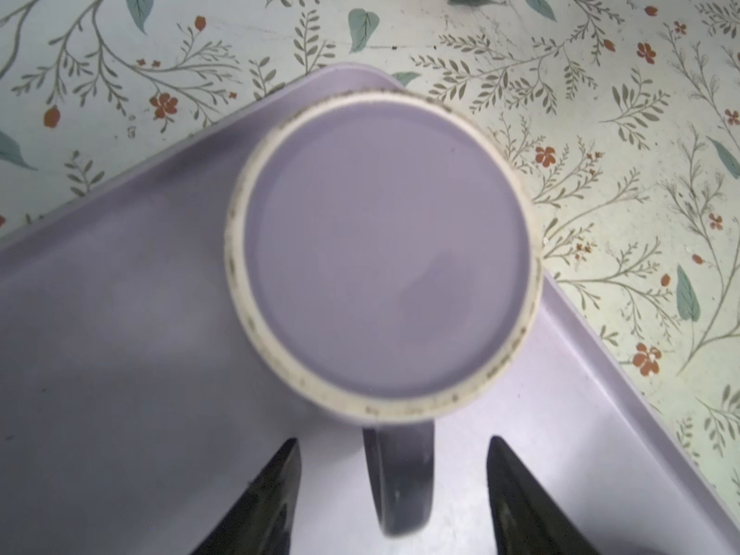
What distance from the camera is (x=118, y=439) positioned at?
0.439 feet

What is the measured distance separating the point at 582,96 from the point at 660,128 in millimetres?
61

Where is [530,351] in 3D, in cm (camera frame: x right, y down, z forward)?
(8.5, 3.7, 15.8)

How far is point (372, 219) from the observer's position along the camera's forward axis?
7.4 cm

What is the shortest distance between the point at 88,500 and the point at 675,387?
0.286 metres

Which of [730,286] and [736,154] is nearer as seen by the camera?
[730,286]

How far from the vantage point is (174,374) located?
0.140m

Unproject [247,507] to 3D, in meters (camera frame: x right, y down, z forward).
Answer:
(-0.026, 0.047, 0.070)

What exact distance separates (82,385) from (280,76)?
165mm

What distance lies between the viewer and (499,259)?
0.241 feet

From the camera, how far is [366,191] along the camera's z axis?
0.246 ft

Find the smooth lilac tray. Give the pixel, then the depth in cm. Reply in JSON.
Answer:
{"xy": [69, 336], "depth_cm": 13.9}

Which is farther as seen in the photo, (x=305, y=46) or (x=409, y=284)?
(x=305, y=46)

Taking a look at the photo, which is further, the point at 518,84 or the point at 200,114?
the point at 518,84

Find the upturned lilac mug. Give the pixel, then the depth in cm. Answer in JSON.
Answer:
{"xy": [381, 255], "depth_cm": 7.3}

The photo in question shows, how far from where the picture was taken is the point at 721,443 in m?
0.162

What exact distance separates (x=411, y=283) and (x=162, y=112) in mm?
167

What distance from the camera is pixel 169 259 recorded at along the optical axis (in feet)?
0.490

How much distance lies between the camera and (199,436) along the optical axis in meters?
0.137
